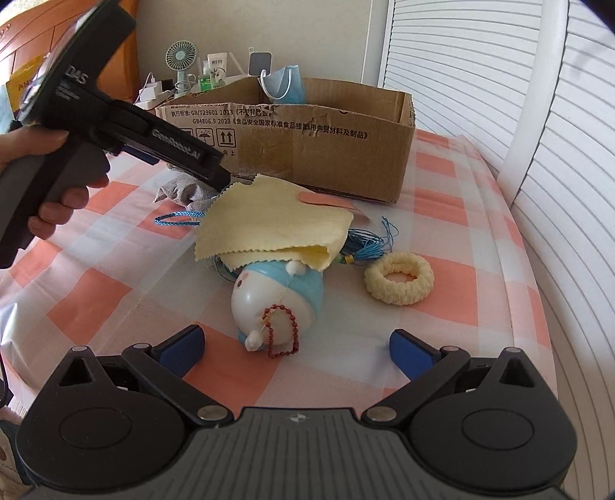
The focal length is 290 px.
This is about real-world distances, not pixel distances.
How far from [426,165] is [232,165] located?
23.1 centimetres

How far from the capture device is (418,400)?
6.4cm

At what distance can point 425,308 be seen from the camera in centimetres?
16.5

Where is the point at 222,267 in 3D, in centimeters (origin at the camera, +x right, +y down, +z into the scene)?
(-5.0, 0.3, 18.1)

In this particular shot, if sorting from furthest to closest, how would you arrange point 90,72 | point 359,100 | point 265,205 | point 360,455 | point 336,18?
1. point 336,18
2. point 359,100
3. point 265,205
4. point 90,72
5. point 360,455

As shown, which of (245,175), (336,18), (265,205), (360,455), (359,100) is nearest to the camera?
(360,455)

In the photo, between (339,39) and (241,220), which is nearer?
(241,220)

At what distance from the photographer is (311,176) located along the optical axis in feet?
0.80

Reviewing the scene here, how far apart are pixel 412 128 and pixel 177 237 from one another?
0.20 m

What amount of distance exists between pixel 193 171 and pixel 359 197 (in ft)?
0.48

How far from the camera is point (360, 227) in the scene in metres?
0.22

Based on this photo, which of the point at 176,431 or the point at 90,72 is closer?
the point at 176,431

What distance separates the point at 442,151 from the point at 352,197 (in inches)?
8.87

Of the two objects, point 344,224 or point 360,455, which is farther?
point 344,224

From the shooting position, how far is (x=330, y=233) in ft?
0.49

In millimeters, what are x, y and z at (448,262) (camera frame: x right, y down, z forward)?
(112, 0, 195)

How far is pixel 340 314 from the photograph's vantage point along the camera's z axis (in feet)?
0.53

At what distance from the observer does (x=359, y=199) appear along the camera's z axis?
0.25 metres

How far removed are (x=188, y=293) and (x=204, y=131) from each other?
162 millimetres

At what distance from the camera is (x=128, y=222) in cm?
22.2

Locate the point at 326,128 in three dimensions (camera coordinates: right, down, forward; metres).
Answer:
(0.021, -0.107, 0.210)

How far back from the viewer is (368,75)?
86.3 cm

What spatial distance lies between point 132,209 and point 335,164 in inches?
7.52
